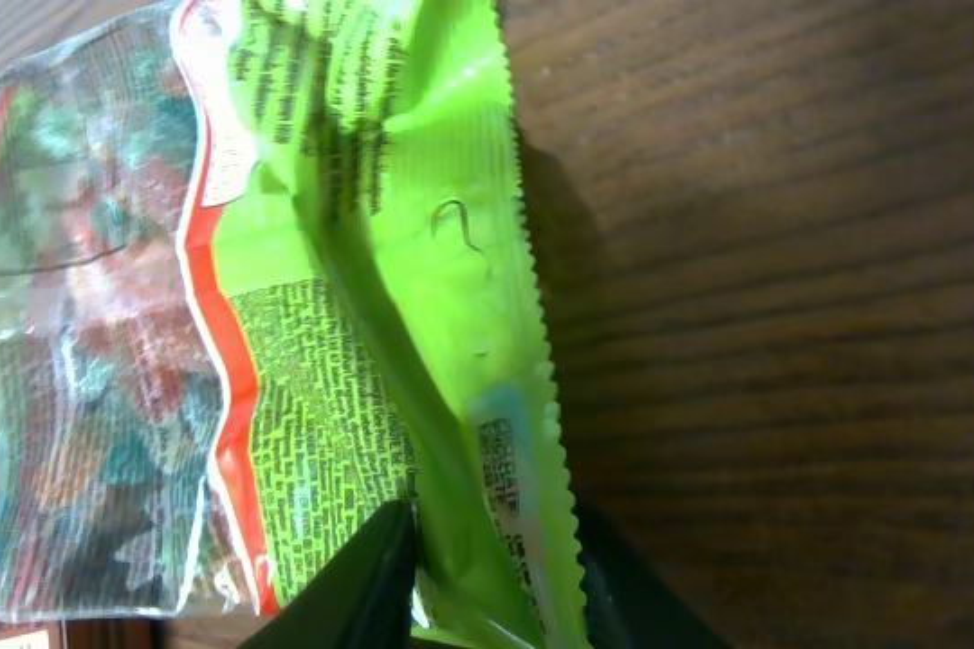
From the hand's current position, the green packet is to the left.
